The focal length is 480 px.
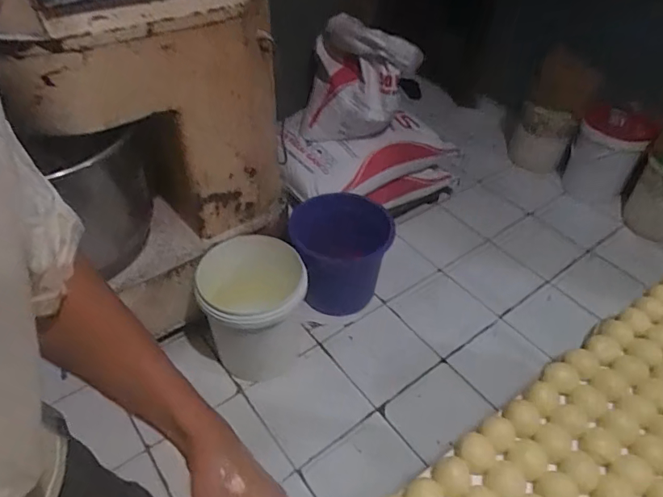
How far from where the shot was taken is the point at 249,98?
4.265 ft

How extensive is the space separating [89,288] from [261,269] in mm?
1110

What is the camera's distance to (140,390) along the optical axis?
40.6 cm

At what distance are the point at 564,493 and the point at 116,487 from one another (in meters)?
0.615

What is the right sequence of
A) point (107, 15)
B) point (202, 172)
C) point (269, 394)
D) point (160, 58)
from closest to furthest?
1. point (107, 15)
2. point (160, 58)
3. point (202, 172)
4. point (269, 394)

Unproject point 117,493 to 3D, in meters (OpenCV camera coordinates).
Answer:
(-0.313, 0.359, 0.713)

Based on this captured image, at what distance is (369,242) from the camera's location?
4.841 ft

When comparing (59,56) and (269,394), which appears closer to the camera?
(59,56)

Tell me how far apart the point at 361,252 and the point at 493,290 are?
2.288 ft

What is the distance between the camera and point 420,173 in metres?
1.993

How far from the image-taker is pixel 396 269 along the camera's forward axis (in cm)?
190.4

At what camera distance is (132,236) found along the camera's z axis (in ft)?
4.756

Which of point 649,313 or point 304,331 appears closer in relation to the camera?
point 649,313

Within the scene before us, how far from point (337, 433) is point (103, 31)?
3.879 feet

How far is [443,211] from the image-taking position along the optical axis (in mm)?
2145

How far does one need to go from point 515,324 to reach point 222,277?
105.1cm

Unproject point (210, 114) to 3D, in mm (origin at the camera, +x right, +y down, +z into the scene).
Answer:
(-305, -337, 1224)

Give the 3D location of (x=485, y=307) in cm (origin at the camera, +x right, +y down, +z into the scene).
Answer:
(57.8, 22.2, 179.5)

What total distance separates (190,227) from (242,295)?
0.892 feet

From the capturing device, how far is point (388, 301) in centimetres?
183.4

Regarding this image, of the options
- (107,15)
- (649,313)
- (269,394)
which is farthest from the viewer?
(269,394)

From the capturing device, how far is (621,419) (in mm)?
626

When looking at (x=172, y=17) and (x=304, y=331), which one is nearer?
(x=172, y=17)
